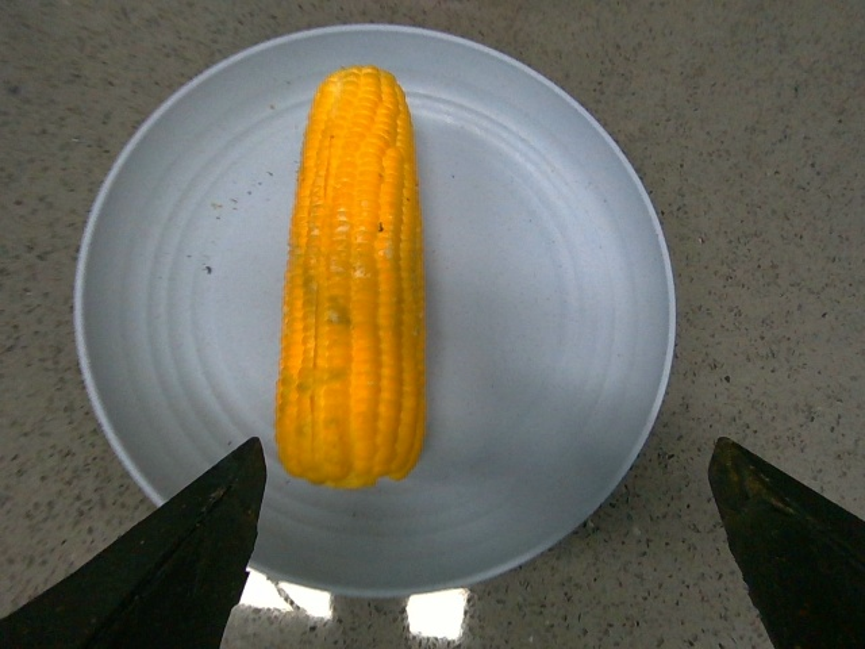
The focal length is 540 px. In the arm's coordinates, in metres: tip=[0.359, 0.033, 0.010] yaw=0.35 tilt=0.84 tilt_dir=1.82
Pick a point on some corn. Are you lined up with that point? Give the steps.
Corn: pixel (349, 386)
Spot straight below the gripper: (419, 477)
Offset right in the image ~ -0.026 m
Offset up in the image ~ 0.025 m
Image right, in the arm's axes = (cos(yaw), sin(yaw)) = (cos(0.35), sin(0.35)) = (0.939, 0.343)
Image up, in the arm's axes = (-sin(yaw), cos(yaw)) = (-0.343, 0.939)
Move = offset right * image right + offset up * image up = -0.026 * (0.939, 0.343) + 0.025 * (-0.343, 0.939) = (-0.033, 0.015) m
Target = tip + move = (0.359, 0.033) + (-0.033, 0.015) = (0.326, 0.048) m
Distance to move = sqrt((-0.033)**2 + 0.015**2) = 0.036 m
Lined up (within 0.02 m)? 0.036 >= 0.02, so no
